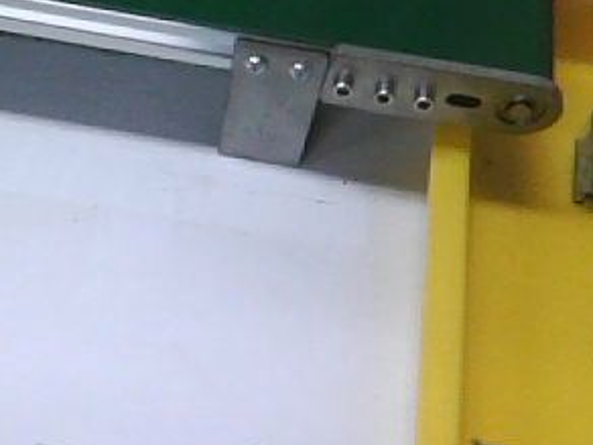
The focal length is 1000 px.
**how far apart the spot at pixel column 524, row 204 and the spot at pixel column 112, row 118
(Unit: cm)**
About 17 centimetres.

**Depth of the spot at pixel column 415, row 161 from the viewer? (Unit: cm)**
About 42 centimetres.

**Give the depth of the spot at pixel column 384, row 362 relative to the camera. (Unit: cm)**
About 37 centimetres.

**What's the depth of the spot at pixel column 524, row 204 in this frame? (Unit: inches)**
About 16 inches.

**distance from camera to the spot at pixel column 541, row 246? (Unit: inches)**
About 16 inches.

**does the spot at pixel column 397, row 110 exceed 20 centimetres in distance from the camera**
Yes.

